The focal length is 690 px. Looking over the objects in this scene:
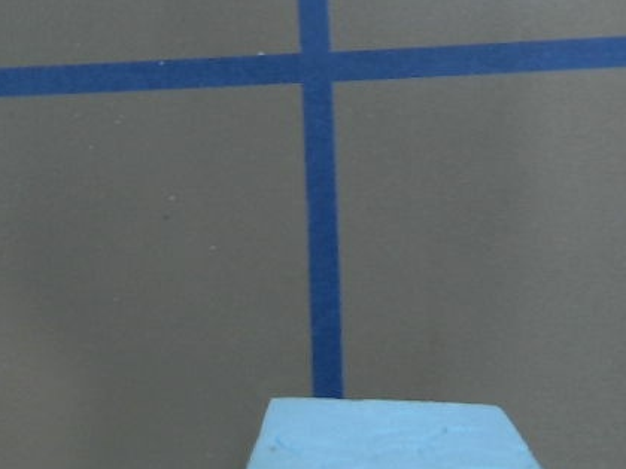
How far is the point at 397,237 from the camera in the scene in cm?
22.3

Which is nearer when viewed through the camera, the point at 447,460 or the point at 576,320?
the point at 447,460

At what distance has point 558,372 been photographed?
21.9 cm

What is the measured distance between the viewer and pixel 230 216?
0.228 meters

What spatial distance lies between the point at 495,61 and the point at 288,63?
0.222ft

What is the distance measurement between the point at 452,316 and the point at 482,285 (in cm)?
1.4

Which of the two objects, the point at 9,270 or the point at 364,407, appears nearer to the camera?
the point at 364,407

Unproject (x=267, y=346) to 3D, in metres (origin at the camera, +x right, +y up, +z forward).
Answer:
(-0.015, -0.036, 0.227)

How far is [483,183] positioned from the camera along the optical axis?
0.722ft

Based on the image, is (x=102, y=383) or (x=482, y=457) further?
(x=102, y=383)

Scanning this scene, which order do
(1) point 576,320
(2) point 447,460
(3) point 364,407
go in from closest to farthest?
1. (2) point 447,460
2. (3) point 364,407
3. (1) point 576,320

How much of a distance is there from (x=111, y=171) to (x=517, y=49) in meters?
0.140

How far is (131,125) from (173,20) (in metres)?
0.038

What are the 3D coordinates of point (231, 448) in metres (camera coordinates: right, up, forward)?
(-0.026, -0.070, 0.228)

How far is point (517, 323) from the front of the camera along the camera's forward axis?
0.720ft

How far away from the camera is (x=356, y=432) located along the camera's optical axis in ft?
0.505

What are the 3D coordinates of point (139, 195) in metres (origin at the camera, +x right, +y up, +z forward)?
(-0.058, 0.013, 0.231)

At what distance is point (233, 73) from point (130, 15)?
4.1cm

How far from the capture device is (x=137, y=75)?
230 millimetres

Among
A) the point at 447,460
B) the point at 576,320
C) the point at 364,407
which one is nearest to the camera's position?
the point at 447,460

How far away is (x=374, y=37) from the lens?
0.731ft

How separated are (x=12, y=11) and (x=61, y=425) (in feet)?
0.463

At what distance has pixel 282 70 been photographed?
226mm
